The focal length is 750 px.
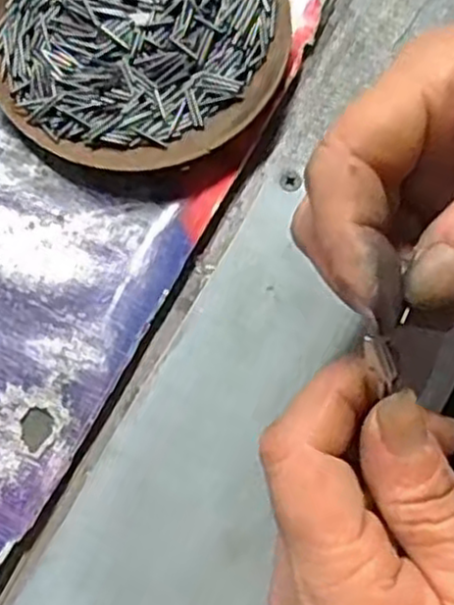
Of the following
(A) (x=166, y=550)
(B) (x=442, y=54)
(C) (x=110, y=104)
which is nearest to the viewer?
(B) (x=442, y=54)

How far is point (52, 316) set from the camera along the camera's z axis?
277 millimetres

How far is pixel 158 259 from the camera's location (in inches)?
11.07

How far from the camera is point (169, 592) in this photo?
25.4 centimetres

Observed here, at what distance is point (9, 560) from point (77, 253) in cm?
11.3

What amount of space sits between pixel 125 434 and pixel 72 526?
0.04 m

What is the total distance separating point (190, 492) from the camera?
261 millimetres

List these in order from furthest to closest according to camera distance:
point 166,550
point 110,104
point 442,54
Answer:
point 110,104, point 166,550, point 442,54

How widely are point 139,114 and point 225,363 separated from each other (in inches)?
3.95

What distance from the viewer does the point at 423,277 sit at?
0.621 ft

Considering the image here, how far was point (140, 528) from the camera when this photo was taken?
0.26 metres

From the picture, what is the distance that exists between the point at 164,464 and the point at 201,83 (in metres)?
0.14

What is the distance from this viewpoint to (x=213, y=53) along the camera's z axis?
291 mm

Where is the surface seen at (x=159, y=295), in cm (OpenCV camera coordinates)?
(-2.5, -0.3, 27.6)

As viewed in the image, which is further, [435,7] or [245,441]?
[435,7]

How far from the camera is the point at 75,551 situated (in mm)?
253

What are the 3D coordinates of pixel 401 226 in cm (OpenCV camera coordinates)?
(5.1, -2.3, 22.3)

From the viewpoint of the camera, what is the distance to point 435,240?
18.8cm

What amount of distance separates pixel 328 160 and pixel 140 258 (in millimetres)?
113

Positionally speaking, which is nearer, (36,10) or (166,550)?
(166,550)

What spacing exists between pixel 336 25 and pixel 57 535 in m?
0.23

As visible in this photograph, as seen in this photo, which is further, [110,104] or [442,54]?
[110,104]

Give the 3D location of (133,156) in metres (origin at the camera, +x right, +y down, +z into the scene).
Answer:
(-0.035, -0.055, 0.277)
